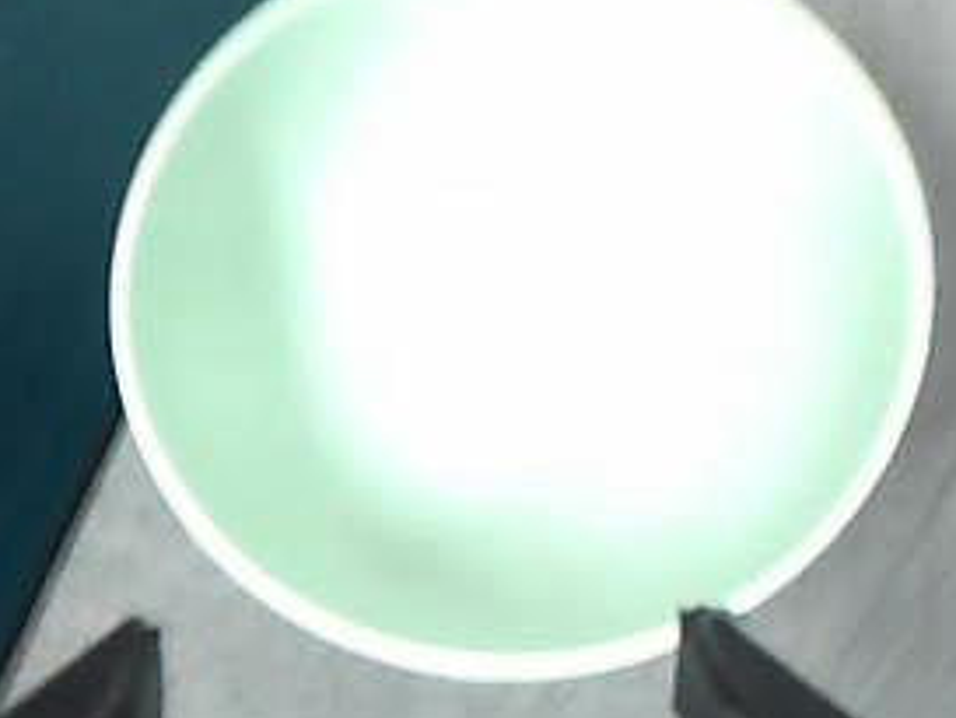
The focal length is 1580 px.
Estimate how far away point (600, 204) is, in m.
0.326
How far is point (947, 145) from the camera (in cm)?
32.0
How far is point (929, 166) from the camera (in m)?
0.319
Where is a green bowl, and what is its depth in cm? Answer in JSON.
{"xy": [527, 264], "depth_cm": 32.4}
